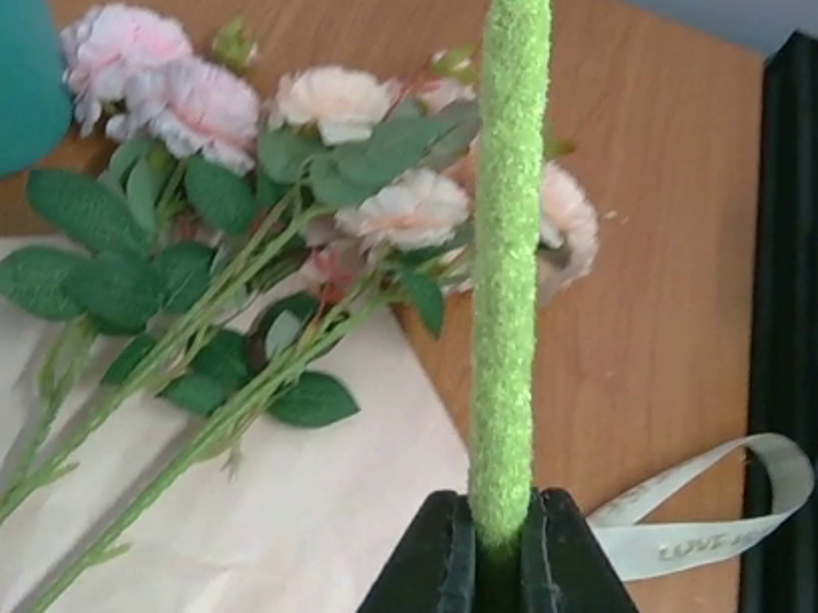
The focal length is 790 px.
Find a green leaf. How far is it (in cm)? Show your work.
Pixel: (31, 275)
Opposite edges: (30, 311), (37, 247)
Span in the image = √((37 − 30)² + (311 − 247)²) = 64 px
True span ≈ 2.5 cm
Depth = focal length × true span ÷ span in the image = 790 × 2.5 ÷ 64 = 30.9 cm
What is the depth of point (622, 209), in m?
0.480
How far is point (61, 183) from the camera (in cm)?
32.9
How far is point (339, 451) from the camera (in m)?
0.344
